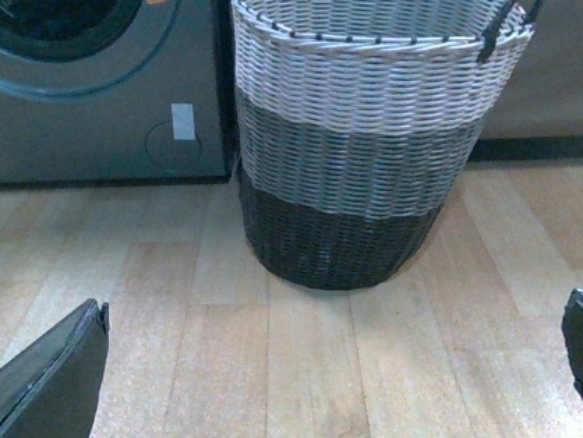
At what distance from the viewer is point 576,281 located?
892 mm

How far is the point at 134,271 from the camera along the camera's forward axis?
90.9 centimetres

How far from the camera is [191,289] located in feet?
2.878

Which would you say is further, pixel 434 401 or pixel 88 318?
pixel 434 401

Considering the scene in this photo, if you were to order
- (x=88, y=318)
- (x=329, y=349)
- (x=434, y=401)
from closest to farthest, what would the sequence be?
(x=88, y=318), (x=434, y=401), (x=329, y=349)

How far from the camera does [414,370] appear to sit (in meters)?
0.750

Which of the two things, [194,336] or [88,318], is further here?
[194,336]

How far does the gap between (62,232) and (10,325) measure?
0.733 ft

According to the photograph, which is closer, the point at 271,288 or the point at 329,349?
the point at 329,349

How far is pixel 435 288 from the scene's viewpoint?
0.882 m

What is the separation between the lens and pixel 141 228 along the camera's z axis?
1.000 meters

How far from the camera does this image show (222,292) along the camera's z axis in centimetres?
87.1

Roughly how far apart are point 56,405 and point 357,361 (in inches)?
28.03

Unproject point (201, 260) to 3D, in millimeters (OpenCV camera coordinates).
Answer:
(-151, 68, 931)

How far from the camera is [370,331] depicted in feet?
2.660

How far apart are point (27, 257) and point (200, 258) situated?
0.975 feet

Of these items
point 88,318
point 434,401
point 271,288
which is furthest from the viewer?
point 271,288

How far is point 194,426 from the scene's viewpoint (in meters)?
0.673

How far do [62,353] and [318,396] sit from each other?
66.4 centimetres

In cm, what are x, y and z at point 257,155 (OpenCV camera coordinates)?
(-4.9, -9.0, 78.4)

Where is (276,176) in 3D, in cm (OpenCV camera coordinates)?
(-2.1, -6.0, 77.8)

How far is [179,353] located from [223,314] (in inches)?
3.72

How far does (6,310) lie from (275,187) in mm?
450
